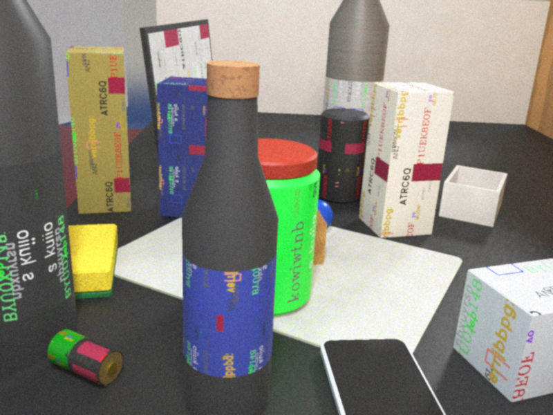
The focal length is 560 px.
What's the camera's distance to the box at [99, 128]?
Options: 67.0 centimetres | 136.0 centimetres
67.0 centimetres
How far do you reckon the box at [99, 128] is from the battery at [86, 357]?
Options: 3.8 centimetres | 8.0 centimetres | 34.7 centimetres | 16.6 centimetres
34.7 centimetres
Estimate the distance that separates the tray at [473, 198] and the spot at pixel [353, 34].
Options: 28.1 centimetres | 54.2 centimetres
28.1 centimetres
